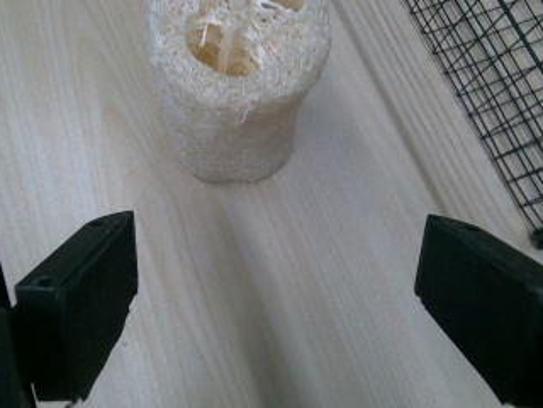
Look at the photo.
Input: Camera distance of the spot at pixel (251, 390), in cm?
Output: 16.1
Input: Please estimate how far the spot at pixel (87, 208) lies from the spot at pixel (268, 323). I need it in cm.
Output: 10.2
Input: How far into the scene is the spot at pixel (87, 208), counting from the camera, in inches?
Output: 6.7
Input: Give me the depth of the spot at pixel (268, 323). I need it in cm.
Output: 16.8
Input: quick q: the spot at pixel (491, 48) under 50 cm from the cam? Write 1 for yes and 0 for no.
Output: 1
